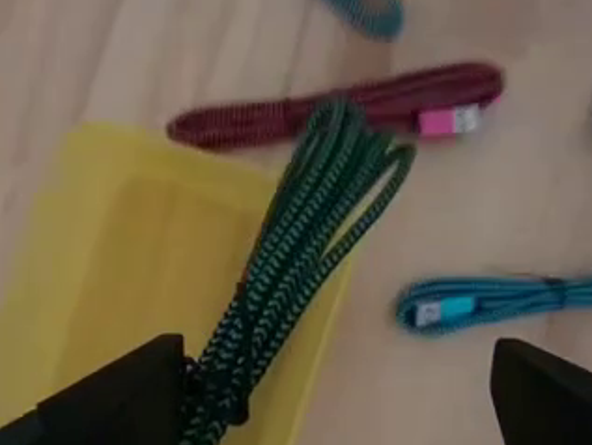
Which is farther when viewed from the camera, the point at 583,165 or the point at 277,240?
the point at 583,165

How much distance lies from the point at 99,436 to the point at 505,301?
264 mm

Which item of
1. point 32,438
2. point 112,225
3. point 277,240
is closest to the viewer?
point 32,438

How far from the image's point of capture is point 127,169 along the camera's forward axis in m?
0.305

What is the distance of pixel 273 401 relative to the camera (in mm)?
296

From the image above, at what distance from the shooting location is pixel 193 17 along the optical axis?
0.317 m

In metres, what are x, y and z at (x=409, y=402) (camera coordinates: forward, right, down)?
(0.300, 0.057, 0.091)

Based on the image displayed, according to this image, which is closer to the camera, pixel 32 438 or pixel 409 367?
pixel 32 438

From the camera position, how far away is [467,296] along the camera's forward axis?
11.58 inches

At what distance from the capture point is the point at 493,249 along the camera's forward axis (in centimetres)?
31.1

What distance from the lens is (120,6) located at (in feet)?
1.034

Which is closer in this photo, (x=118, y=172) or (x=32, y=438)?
(x=32, y=438)

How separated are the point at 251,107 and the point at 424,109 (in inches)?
3.40

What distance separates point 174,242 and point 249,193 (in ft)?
0.146

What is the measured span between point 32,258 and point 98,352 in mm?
56

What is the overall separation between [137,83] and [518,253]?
213 millimetres

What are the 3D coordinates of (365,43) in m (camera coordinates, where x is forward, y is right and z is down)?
(0.320, 0.036, -0.092)

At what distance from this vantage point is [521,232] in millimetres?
313

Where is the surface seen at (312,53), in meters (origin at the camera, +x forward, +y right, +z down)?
(0.318, 0.009, -0.086)

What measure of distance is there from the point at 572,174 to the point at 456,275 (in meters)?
0.082

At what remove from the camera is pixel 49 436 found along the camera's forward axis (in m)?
0.066

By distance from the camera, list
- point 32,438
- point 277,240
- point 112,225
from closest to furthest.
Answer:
point 32,438, point 277,240, point 112,225

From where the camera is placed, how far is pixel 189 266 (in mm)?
301
